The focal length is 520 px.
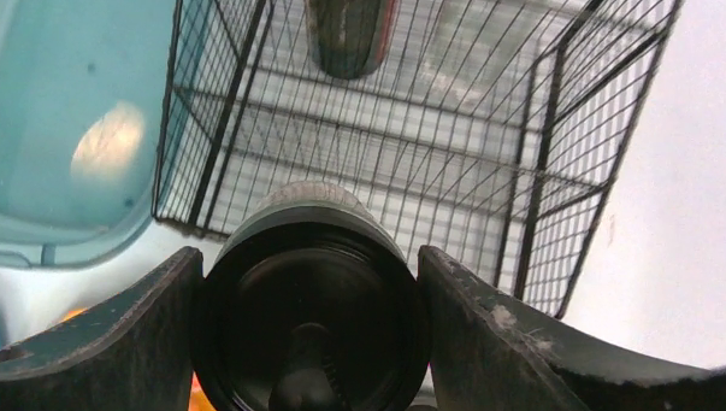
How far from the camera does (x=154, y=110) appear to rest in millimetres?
447

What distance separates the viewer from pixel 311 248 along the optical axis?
12.1 centimetres

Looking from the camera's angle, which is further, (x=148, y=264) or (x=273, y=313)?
(x=148, y=264)

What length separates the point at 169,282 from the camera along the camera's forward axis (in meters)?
0.108

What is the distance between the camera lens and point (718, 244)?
1.467 feet

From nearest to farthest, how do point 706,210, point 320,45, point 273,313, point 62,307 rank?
point 273,313 < point 320,45 < point 62,307 < point 706,210

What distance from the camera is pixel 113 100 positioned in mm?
447

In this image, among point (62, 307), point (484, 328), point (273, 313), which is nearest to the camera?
point (484, 328)

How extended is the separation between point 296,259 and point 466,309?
0.040m

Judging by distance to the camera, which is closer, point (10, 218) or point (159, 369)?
point (159, 369)

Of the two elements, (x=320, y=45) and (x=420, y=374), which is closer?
(x=420, y=374)

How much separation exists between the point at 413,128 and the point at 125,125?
25.6 cm

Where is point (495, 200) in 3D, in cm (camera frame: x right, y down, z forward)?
(10.9, -0.4, 44.6)

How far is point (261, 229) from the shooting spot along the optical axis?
12.1 centimetres

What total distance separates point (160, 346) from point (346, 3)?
25.8cm

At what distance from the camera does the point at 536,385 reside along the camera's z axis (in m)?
0.073

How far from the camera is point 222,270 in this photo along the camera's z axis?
121 millimetres

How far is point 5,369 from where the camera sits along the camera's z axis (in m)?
0.060

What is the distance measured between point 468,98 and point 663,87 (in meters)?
0.170

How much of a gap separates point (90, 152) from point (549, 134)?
0.395 metres

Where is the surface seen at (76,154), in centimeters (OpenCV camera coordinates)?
(-25.5, -4.5, 43.6)

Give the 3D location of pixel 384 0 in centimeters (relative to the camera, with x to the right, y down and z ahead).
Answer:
(1.2, -12.3, 31.1)

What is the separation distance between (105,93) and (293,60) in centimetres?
17.4
